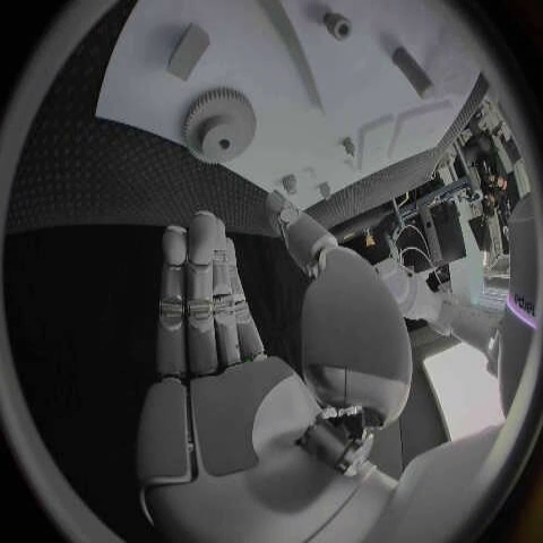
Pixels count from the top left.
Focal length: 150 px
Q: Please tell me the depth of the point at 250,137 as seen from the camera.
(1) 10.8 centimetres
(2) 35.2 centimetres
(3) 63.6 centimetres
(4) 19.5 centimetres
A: (1)
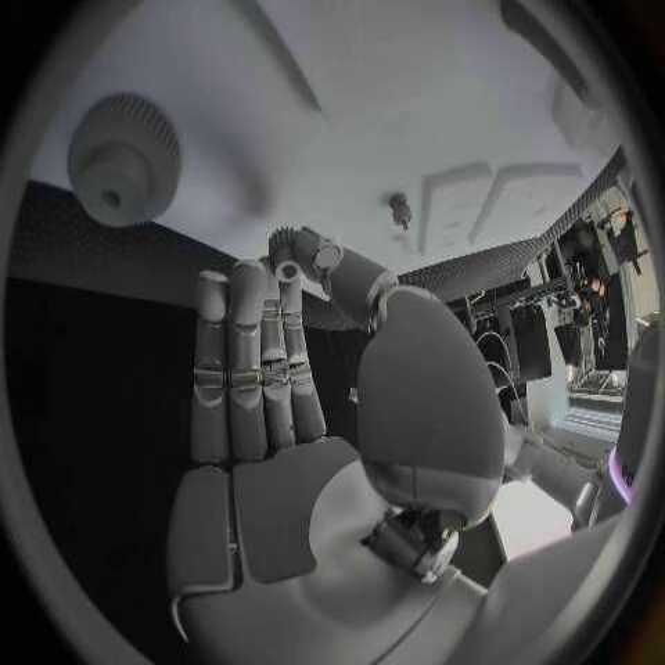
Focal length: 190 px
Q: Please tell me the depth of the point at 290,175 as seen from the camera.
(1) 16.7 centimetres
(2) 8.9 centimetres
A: (2)
